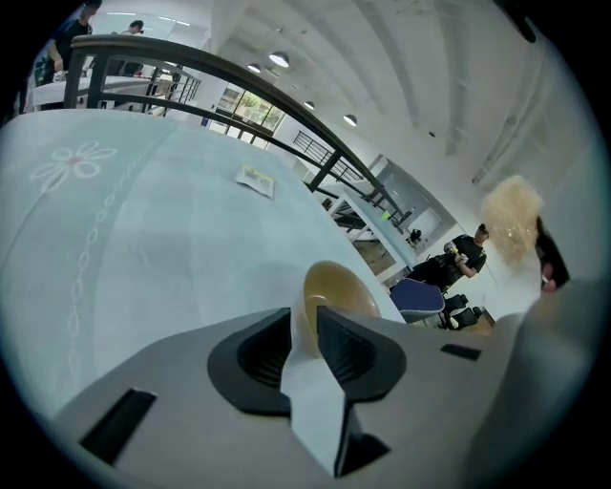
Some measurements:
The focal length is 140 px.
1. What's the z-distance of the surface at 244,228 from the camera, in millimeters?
Roughly 197 millimeters from the viewpoint.
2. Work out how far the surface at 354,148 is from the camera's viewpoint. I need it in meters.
It's about 4.843 meters away.
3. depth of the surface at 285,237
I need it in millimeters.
I'd estimate 240 millimeters.
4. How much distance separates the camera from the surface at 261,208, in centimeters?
Roughly 25.2 centimeters from the viewpoint.
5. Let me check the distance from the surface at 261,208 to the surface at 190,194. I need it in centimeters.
I get 11.8 centimeters.
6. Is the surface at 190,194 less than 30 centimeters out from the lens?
Yes.
